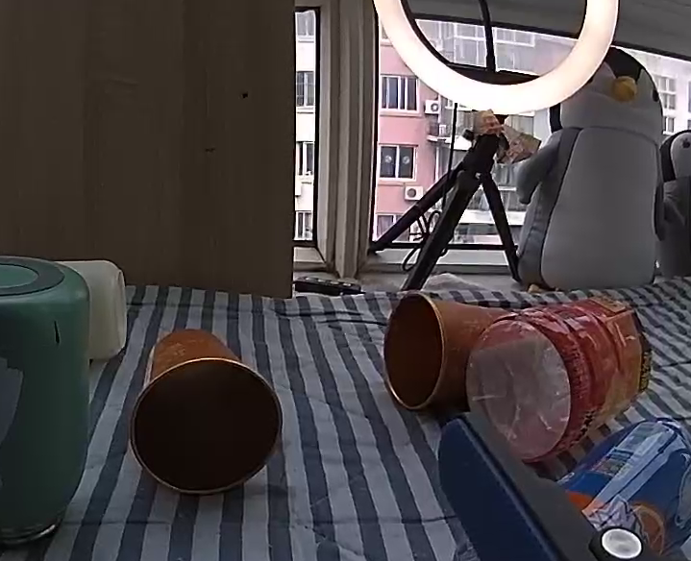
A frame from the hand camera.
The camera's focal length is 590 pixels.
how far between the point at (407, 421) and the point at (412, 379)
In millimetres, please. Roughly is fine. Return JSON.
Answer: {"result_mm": 40}
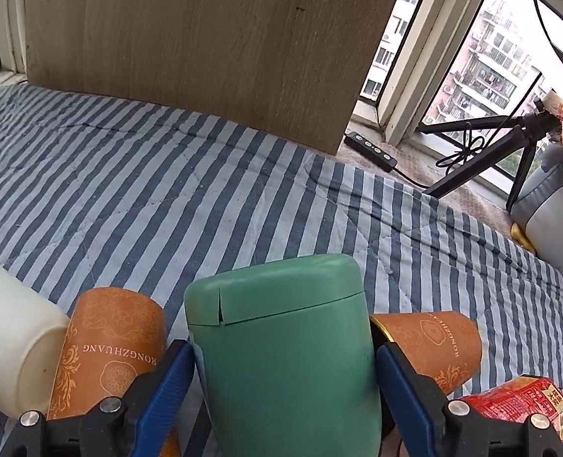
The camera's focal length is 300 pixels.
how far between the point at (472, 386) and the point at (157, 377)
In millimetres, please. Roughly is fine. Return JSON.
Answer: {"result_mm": 229}
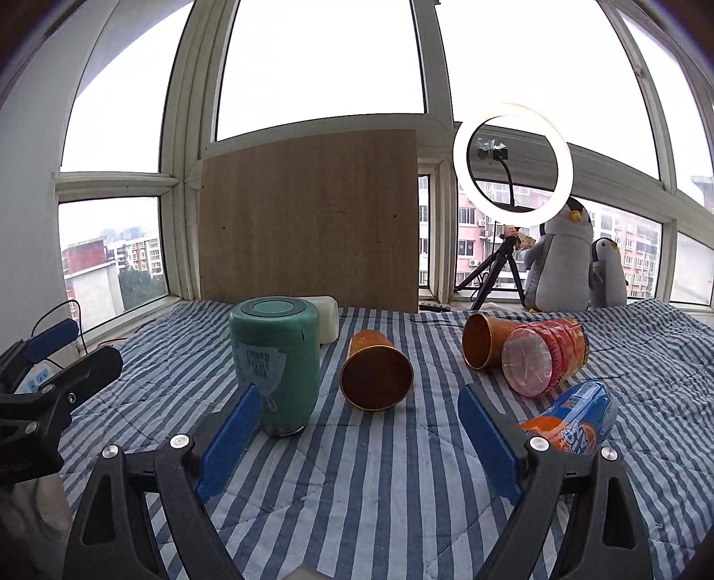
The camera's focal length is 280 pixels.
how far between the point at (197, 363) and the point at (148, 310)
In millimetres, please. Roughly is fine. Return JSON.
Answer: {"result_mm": 408}
